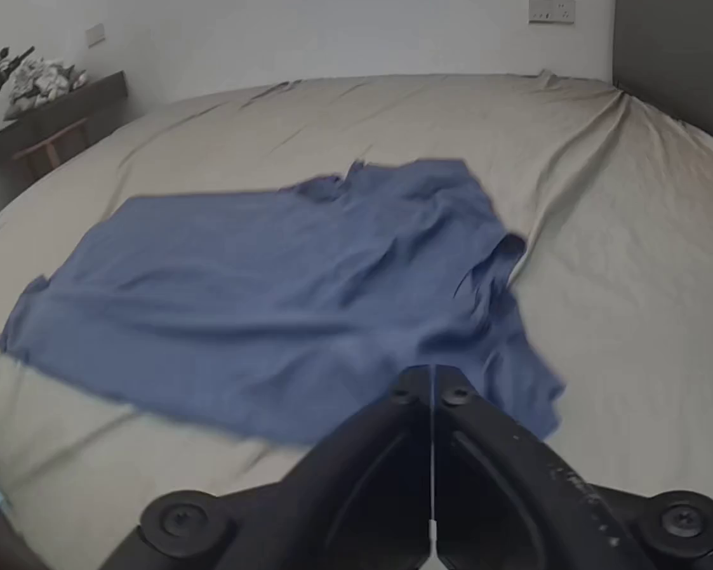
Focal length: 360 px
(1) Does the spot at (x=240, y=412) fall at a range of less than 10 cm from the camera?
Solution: No.
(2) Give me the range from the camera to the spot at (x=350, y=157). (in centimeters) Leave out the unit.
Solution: 61.5
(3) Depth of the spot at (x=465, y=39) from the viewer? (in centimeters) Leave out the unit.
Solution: 103.0
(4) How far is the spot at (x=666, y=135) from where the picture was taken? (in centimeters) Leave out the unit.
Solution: 51.9
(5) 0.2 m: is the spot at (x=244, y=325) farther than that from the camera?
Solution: Yes.
